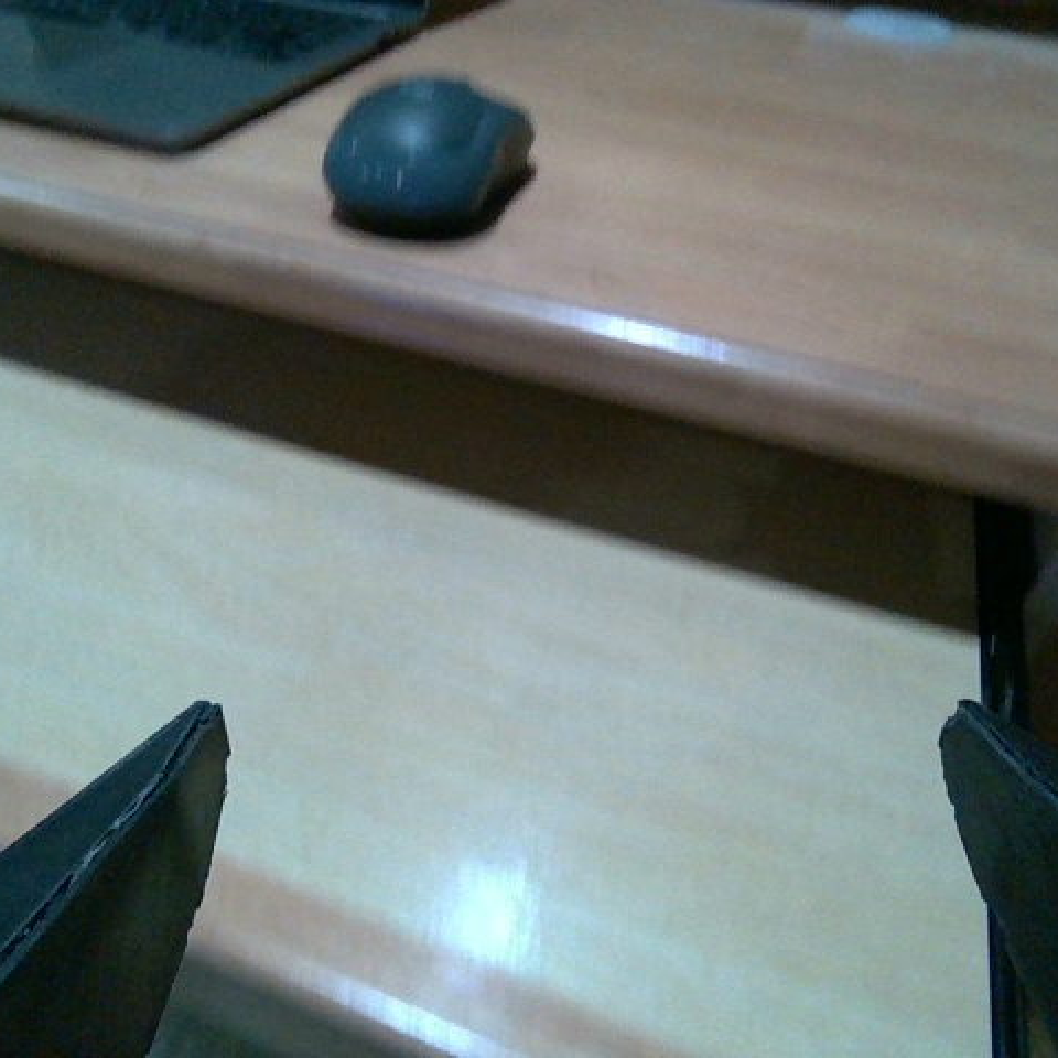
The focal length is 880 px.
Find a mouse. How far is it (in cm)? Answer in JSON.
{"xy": [428, 155], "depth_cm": 29.9}
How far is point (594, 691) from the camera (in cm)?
28.4
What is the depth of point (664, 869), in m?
0.24
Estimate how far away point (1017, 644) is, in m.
0.29
